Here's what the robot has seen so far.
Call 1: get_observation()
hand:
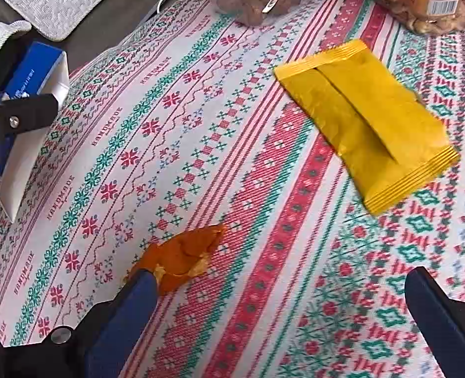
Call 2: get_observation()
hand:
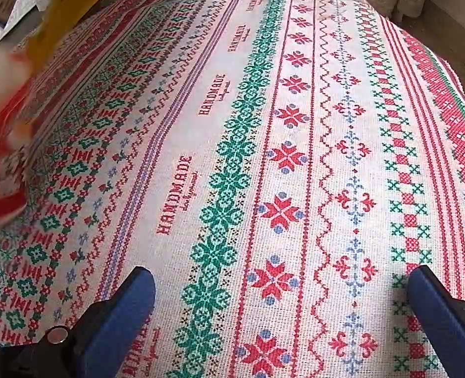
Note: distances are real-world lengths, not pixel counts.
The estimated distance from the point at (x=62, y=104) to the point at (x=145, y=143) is 110 millimeters.
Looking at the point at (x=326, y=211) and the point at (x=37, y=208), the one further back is the point at (x=37, y=208).
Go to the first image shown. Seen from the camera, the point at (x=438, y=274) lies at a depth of 127 millimeters.
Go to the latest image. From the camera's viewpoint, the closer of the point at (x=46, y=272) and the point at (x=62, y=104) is the point at (x=46, y=272).
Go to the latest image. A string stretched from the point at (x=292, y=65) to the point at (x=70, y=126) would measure 163 millimeters.
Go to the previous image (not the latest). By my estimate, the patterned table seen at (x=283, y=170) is 180 millimeters from the camera.
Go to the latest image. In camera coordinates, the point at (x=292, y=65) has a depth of 195 millimeters.
